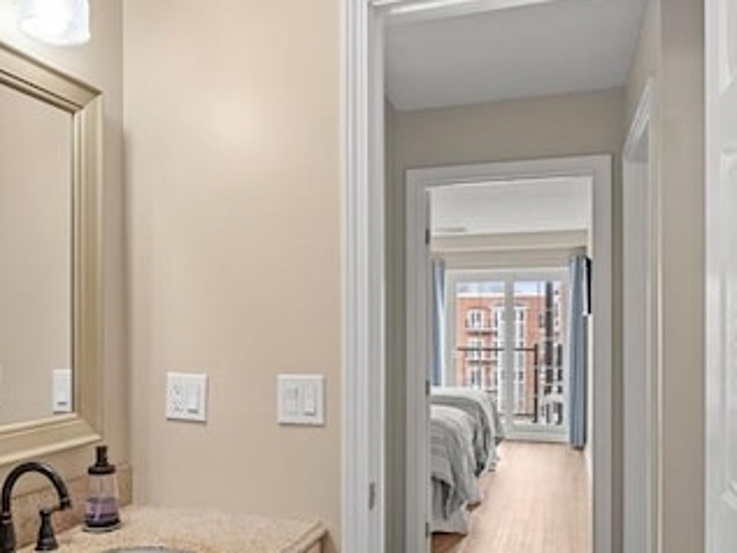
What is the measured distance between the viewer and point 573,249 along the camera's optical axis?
811 centimetres

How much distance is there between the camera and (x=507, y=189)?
218 inches

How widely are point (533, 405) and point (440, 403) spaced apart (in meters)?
3.15

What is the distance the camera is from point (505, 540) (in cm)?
446

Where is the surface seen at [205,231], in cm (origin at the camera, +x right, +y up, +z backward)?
(-42, 11, -179)

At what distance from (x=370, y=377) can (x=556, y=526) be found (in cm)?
366

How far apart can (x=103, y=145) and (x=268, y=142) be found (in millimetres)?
423

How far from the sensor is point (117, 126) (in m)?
1.85

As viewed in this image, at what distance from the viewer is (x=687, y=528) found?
6.78ft

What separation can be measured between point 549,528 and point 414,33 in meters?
3.47

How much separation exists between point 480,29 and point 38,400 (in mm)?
2013

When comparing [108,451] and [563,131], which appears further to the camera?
[563,131]

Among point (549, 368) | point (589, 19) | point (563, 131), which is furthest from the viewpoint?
point (549, 368)

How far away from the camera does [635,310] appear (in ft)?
10.4

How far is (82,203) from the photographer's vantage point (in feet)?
5.50

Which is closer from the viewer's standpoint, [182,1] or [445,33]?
[182,1]

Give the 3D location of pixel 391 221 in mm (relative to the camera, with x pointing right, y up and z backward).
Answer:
(102, 256, -3534)

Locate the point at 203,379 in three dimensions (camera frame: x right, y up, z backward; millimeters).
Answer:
(-428, -270, -1754)

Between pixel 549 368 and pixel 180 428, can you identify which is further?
pixel 549 368

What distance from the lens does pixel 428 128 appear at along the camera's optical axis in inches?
142

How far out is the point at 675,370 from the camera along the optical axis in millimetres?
2098

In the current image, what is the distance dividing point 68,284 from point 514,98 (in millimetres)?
2466

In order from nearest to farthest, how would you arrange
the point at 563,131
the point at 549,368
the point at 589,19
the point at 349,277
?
the point at 349,277 → the point at 589,19 → the point at 563,131 → the point at 549,368
